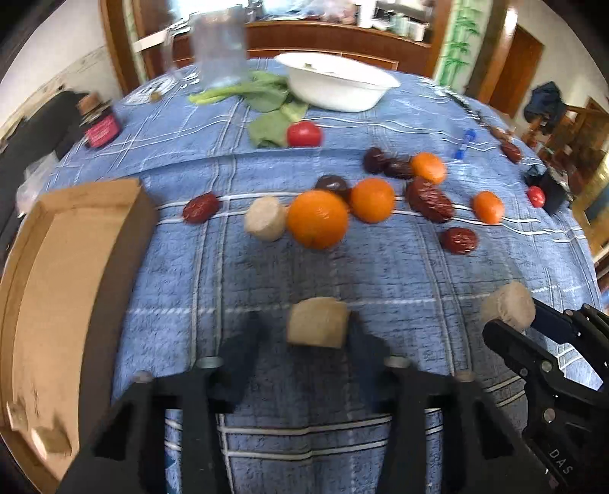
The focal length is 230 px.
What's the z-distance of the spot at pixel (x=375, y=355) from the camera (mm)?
79

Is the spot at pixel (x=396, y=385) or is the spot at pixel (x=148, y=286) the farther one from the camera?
spot at pixel (x=148, y=286)

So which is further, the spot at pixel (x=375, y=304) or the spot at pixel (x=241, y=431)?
spot at pixel (x=375, y=304)

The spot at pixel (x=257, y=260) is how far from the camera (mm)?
143

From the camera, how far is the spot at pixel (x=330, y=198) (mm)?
128

